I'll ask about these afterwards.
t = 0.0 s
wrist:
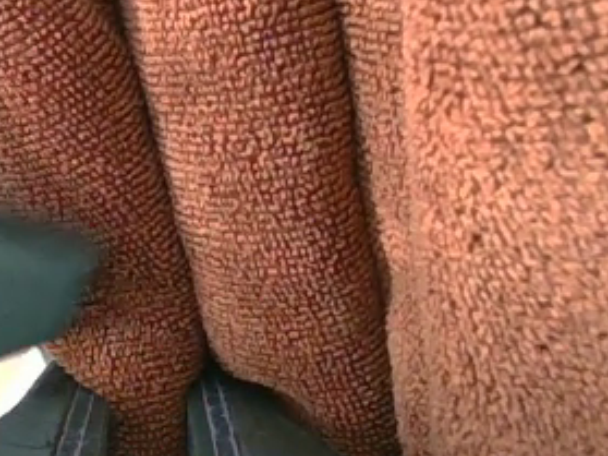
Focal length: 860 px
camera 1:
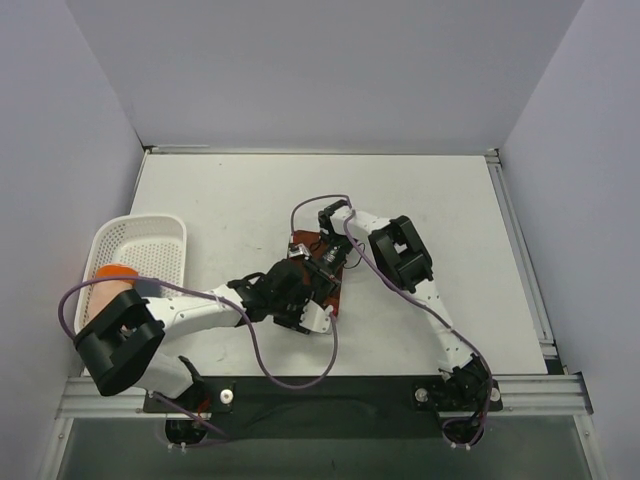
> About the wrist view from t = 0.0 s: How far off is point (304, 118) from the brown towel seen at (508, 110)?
0.026 meters
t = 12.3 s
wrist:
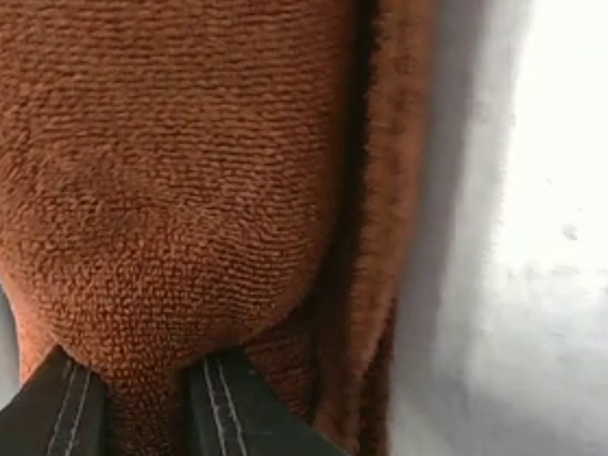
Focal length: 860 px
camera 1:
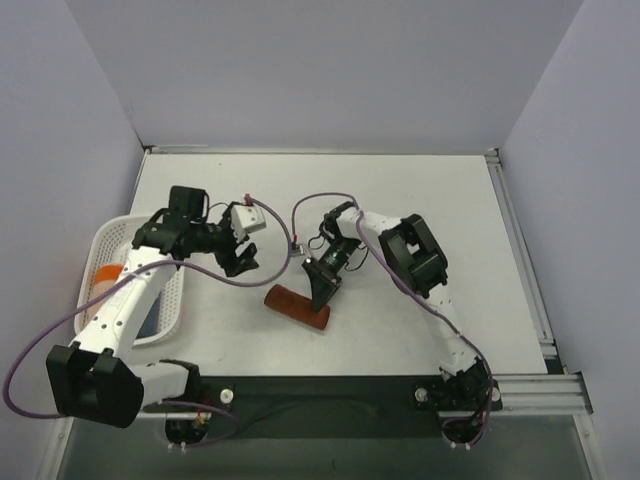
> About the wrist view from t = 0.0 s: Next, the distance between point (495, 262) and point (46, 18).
0.055 meters
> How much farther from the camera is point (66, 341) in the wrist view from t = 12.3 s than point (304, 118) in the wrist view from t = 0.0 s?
0.020 meters
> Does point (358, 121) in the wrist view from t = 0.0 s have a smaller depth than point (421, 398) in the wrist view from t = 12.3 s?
Yes
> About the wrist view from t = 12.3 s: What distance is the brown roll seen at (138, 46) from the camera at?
0.101 meters
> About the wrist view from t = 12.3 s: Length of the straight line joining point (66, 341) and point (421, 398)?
0.056 meters
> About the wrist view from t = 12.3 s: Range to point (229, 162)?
0.110 meters
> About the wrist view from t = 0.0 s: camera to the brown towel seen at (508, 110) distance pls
0.081 meters
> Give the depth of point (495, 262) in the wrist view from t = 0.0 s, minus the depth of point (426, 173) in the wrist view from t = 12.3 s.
-0.035 meters
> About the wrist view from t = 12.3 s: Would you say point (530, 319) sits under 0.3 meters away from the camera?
Yes
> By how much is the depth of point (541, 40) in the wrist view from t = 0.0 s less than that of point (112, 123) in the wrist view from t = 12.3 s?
0.029 meters
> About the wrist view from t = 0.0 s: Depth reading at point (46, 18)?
0.094 meters
